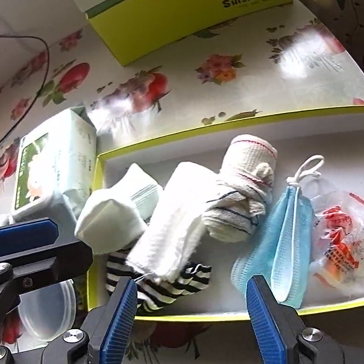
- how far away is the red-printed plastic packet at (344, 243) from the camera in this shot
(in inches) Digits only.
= 6.5
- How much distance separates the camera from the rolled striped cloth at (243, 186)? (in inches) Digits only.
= 7.2
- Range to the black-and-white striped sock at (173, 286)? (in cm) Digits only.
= 20.0
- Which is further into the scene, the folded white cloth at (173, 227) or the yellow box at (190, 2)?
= yellow box
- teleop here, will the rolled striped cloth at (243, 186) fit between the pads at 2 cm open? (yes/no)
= No.
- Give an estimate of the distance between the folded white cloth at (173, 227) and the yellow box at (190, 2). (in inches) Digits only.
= 11.4
